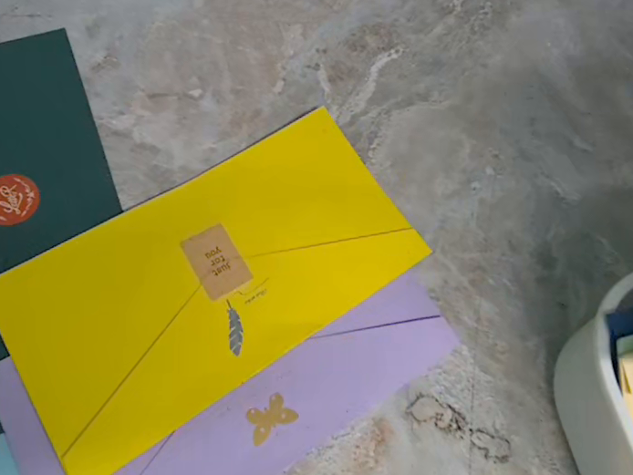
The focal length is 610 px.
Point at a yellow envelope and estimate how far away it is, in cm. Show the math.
Pixel: (158, 310)
Endpoints: (28, 392), (363, 164)
Apparent size = sqrt((363 - 28)^2 + (392 - 164)^2) = 405 px
True size: about 21.8 cm
Depth = focal length * true size / apparent size = 610 * 21.8 / 405 = 32.8 cm
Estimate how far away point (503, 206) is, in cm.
38.1
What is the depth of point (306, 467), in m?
0.296
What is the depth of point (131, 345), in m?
0.309
